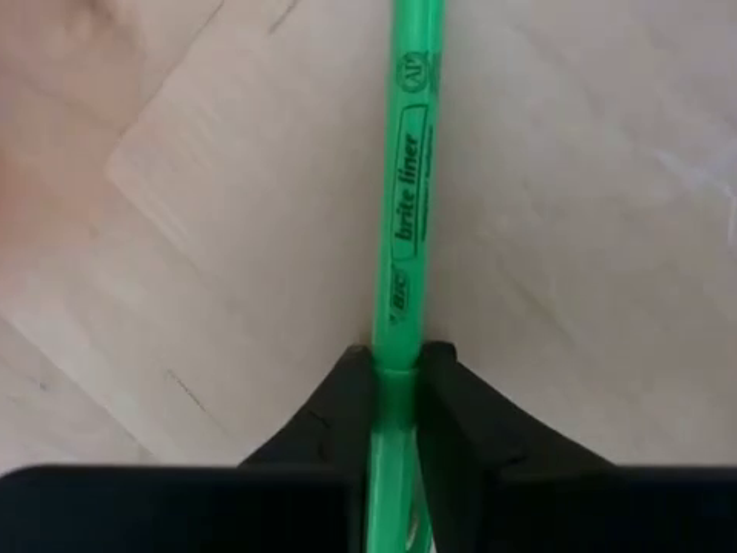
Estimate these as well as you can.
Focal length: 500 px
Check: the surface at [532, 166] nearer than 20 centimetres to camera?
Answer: Yes
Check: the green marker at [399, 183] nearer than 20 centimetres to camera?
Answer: Yes
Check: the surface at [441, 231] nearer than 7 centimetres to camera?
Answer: No
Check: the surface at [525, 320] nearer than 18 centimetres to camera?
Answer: Yes
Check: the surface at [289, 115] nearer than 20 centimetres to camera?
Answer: Yes
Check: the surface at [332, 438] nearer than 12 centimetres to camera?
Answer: Yes
